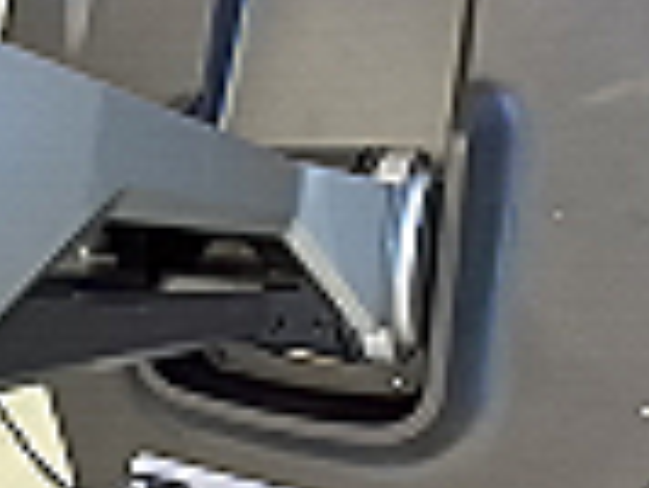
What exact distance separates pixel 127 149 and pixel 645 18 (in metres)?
0.338

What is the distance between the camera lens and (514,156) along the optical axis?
1.306 ft

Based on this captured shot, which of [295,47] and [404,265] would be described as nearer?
[404,265]

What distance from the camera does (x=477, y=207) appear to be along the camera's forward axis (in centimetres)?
38.9

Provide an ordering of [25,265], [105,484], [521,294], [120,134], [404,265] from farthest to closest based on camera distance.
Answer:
[105,484] > [521,294] > [404,265] > [120,134] > [25,265]

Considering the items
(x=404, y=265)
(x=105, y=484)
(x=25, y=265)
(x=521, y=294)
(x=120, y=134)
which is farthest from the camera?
(x=105, y=484)

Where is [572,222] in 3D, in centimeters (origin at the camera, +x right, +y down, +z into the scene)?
(13.6, -1.2, 38.4)

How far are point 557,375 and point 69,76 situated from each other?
12.30 inches

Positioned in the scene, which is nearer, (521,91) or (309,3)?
(521,91)

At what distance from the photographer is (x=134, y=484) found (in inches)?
18.29

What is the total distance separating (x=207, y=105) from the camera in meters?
0.504

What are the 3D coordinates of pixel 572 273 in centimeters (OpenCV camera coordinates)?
(13.5, 1.7, 37.9)

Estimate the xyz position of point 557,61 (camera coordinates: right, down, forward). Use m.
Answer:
(0.133, -0.105, 0.402)

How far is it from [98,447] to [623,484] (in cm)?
35.7

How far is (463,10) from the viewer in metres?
0.457

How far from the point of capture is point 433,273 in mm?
370

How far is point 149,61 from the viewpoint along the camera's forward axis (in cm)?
51.6

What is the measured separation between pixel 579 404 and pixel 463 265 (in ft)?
0.315

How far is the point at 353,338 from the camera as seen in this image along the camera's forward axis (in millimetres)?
336

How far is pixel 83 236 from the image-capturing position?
15.1 cm

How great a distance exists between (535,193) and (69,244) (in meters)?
0.306

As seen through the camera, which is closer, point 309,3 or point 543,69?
point 543,69

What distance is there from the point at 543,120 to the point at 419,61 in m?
0.105
